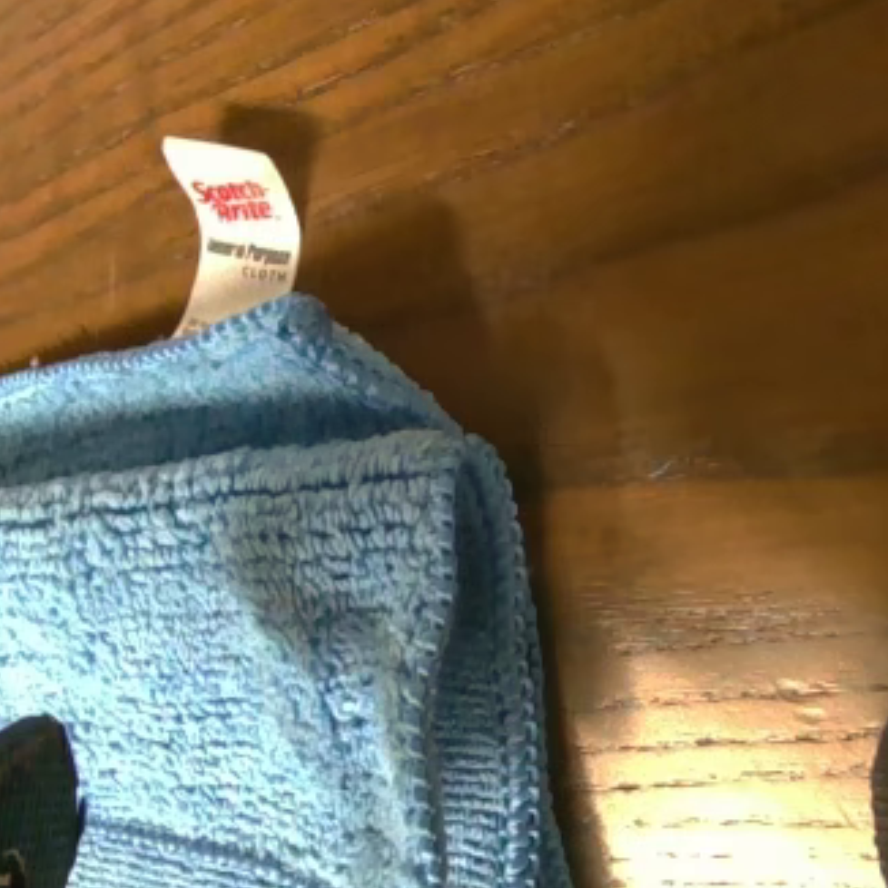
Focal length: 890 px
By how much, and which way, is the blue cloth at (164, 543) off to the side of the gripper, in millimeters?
Just about 41 millimeters to the left.

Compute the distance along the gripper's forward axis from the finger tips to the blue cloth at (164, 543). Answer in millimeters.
33 millimeters or so.

